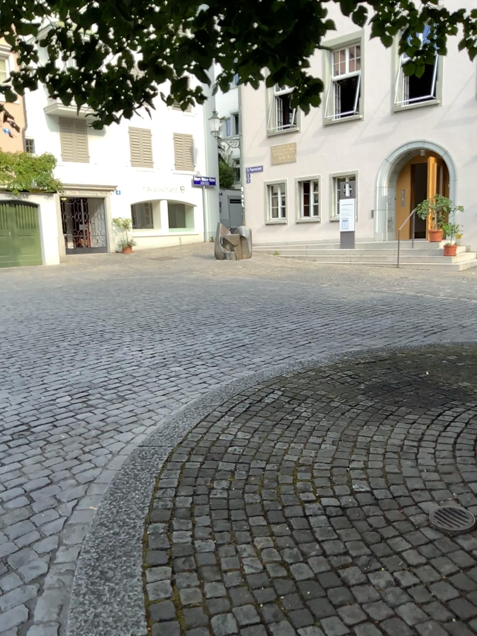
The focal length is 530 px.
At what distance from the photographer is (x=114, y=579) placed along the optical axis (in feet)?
6.78

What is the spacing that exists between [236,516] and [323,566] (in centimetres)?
52

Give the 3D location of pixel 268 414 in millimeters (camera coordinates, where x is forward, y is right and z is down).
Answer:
(3822, 209, 718)

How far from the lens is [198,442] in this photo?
3.35 metres

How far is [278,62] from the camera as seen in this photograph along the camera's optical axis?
373 centimetres

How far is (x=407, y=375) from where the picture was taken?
471cm

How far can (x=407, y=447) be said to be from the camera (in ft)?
10.5

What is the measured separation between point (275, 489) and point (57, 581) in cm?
113

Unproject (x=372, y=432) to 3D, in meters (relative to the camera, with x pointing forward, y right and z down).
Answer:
(3.47, 0.88, 0.77)

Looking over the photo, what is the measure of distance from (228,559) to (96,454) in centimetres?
150

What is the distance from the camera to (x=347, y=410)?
3895 mm

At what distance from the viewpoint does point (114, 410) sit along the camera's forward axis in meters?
4.22

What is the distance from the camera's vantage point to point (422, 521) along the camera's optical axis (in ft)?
8.02

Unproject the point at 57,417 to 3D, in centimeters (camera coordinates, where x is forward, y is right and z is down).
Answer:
(411, -143, 79)

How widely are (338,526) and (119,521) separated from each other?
1.02m

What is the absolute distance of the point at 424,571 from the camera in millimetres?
2109

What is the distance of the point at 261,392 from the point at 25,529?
7.06ft
